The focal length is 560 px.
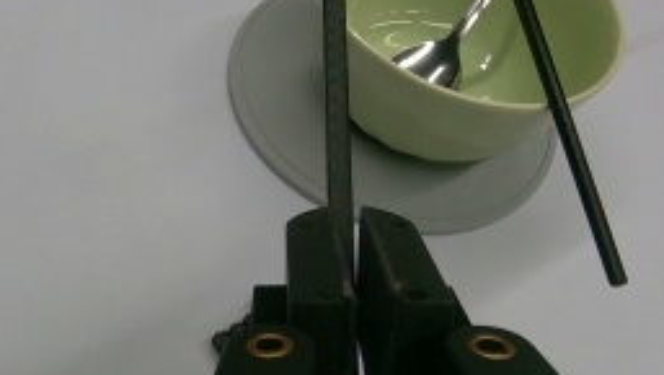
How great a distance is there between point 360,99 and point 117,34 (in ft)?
0.414

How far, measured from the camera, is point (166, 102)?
9.65 inches

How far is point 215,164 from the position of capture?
23.3 centimetres

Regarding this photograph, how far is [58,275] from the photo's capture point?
0.634ft

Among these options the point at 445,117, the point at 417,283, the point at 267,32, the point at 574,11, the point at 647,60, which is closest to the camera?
the point at 417,283

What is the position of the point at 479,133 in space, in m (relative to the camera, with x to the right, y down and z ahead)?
(0.052, -0.019, 0.203)

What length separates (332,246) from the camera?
90mm

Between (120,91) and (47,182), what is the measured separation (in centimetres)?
5.3

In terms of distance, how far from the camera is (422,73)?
237mm

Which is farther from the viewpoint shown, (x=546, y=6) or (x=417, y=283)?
(x=546, y=6)

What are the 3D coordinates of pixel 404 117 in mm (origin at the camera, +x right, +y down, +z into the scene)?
(26, -25, 208)

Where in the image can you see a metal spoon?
(448, 45)

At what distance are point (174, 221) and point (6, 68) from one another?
0.106 metres

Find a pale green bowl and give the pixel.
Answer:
[525, 73]

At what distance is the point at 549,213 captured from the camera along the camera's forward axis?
25.7cm

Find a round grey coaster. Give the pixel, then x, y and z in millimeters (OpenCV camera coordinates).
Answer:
[293, 128], at (-17, -26, 247)

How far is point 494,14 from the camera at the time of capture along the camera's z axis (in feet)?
0.887

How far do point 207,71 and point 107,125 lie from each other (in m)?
0.054

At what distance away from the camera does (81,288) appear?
0.193 metres

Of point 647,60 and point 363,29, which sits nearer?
point 363,29
